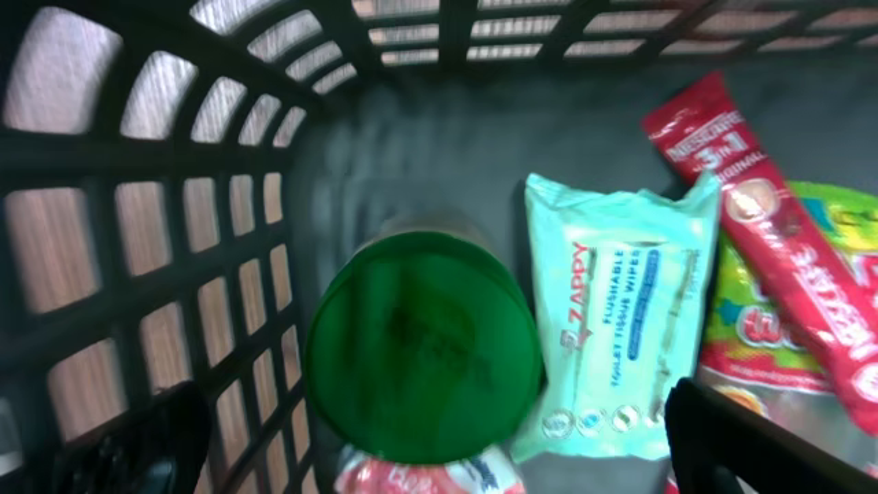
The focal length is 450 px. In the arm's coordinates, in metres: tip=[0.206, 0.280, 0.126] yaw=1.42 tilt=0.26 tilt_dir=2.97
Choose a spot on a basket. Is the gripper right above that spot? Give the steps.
Basket: at (229, 128)
Spot straight below the gripper: (436, 344)
Error right in the image ~ -0.065 m
Error up in the image ~ 0.061 m
Image right, in the arm's axes = (cos(yaw), sin(yaw)) = (cos(1.42), sin(1.42)) = (0.150, 0.989)
Image up, in the arm's axes = (-sin(yaw), cos(yaw)) = (-0.989, 0.150)
Move = error right * image right + error up * image up = -0.065 * (0.150, 0.989) + 0.061 * (-0.989, 0.150) = (-0.070, -0.055) m
Goal = tip + move = (0.206, 0.280) + (-0.070, -0.055) = (0.136, 0.225) m
Length of the move = sqrt((-0.070)**2 + (-0.055)**2) = 0.089 m
Lined up (within 0.02 m)? 0.089 >= 0.02, so no
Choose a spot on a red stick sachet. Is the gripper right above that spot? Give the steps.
Red stick sachet: at (700, 132)
Spot straight below the gripper: (436, 344)
Error right in the image ~ 0.110 m
Error up in the image ~ 0.063 m
Image right, in the arm's axes = (cos(yaw), sin(yaw)) = (cos(1.42), sin(1.42)) = (0.150, 0.989)
Image up, in the arm's axes = (-sin(yaw), cos(yaw)) = (-0.989, 0.150)
Move = error right * image right + error up * image up = 0.110 * (0.150, 0.989) + 0.063 * (-0.989, 0.150) = (-0.046, 0.118) m
Goal = tip + move = (0.206, 0.280) + (-0.046, 0.118) = (0.160, 0.398) m
Length of the move = sqrt((-0.046)**2 + 0.118**2) = 0.127 m
Lined up (within 0.02 m)? 0.127 >= 0.02, so no
